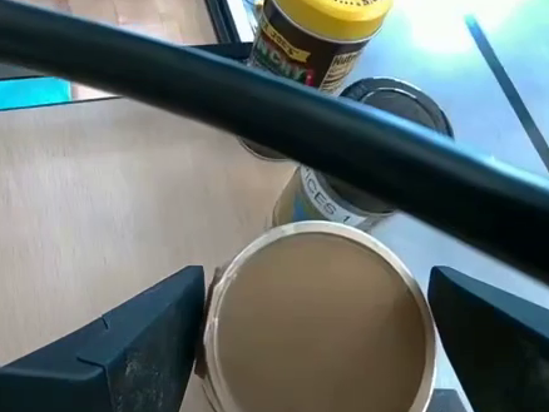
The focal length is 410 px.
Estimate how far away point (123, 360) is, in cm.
6.3
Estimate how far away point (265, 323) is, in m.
0.086
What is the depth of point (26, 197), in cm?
19.8
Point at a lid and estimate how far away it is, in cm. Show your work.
Position in the image: (339, 11)
Edge pixels: (286, 13), (385, 13)
Apparent size = 385 - 286 = 99 px
True size: about 3.7 cm
Distance from the camera = focal length * true size / apparent size = 410 * 3.7 / 99 = 15.3 cm
